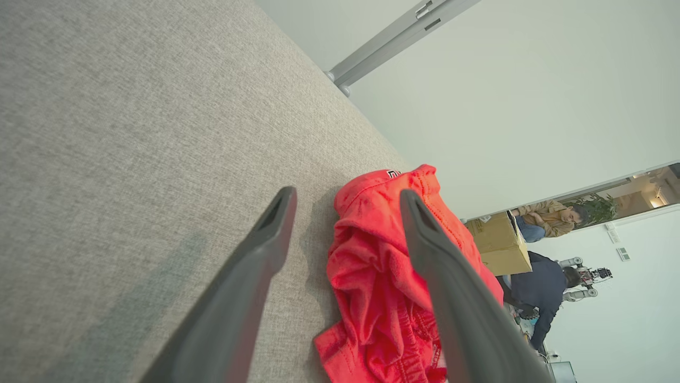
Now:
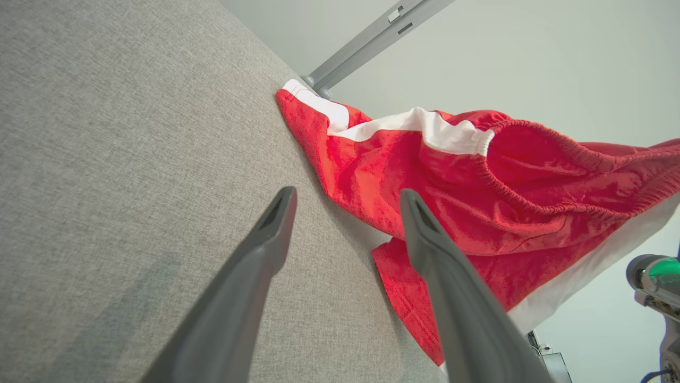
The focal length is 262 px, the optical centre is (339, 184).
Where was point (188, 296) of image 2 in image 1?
hidden
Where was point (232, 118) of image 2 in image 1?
[261, 119]
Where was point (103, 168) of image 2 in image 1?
[126, 177]
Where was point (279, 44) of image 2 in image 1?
[301, 38]
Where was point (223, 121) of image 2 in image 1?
[252, 122]
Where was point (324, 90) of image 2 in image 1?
[344, 87]
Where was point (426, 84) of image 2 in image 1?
[450, 83]
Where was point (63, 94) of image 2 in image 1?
[83, 93]
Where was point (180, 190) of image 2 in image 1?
[208, 200]
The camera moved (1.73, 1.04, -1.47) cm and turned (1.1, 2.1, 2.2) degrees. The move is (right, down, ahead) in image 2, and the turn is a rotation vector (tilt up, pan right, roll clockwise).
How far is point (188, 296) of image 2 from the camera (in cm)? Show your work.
Same point in image 1: hidden, so can't triangulate
Depth by eye ≈ 12.8 cm
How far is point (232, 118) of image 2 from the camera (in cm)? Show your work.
Same point in image 1: (261, 119)
Lens distortion: small
With the camera's turn undone = (261, 119) rotated by (-1.1, -2.1, -2.2) degrees = (248, 127)
Parallax in x = 248 - 232 = 16 px
Pixels from centre = 248 - 339 = -91 px
Depth = (focal length × move right - pixels from centre × move ahead) / parallax = (262 × 1.73 - (-91) × (-1.47)) / 16 = (453.26 - 133.77) / 16 = 319.49 / 16 = 20.0 cm
